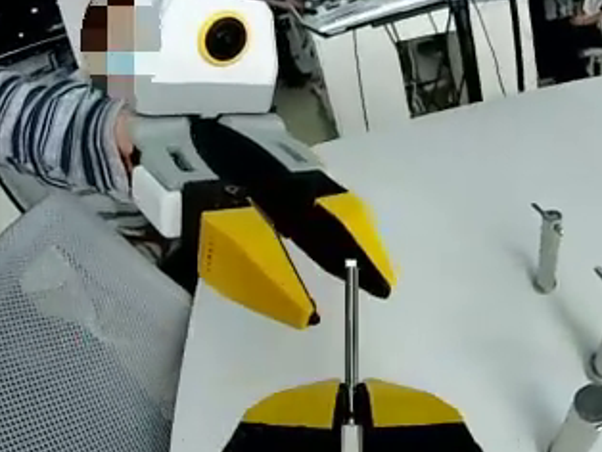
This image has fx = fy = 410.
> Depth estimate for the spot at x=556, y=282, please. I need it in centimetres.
about 24.9 cm
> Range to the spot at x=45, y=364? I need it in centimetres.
about 22.6 cm
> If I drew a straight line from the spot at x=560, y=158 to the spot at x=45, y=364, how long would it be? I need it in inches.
about 20.2 in
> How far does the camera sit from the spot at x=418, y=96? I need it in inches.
about 94.5 in
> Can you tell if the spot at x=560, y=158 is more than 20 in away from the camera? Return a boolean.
false
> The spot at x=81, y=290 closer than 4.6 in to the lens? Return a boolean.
false
